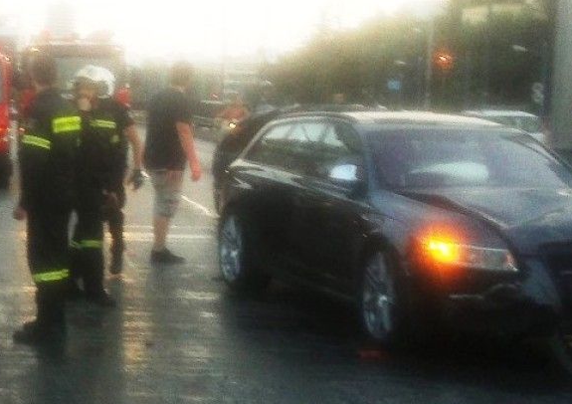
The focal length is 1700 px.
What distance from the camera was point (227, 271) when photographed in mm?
13518

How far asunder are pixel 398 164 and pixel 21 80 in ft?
70.0

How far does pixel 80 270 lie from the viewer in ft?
41.8

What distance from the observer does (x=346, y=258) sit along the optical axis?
11.0 meters

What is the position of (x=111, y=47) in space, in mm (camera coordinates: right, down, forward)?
(-4303, -3823, 41990)

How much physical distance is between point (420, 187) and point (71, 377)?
274cm

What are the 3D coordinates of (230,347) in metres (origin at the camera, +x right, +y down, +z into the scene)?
(-0.35, 0.91, 10.59)

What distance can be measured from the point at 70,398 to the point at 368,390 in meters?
1.60

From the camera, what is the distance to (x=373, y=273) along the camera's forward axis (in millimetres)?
10557

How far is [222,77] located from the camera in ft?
243

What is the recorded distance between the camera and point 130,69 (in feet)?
141

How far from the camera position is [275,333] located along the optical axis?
36.9 ft

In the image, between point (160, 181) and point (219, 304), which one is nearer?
point (219, 304)

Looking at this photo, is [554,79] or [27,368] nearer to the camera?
[27,368]

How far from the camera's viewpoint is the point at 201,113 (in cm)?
5945

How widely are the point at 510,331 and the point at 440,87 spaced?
185 ft

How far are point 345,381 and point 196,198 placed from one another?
16.1 m

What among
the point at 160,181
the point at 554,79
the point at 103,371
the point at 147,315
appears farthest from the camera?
the point at 554,79

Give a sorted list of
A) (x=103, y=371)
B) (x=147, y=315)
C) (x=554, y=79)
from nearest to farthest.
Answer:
1. (x=103, y=371)
2. (x=147, y=315)
3. (x=554, y=79)

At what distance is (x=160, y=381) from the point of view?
30.5 ft

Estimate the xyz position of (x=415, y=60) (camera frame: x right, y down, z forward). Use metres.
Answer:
(5.20, -5.70, 68.32)

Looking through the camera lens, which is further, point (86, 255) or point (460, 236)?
point (86, 255)

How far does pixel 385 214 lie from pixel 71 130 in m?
2.08
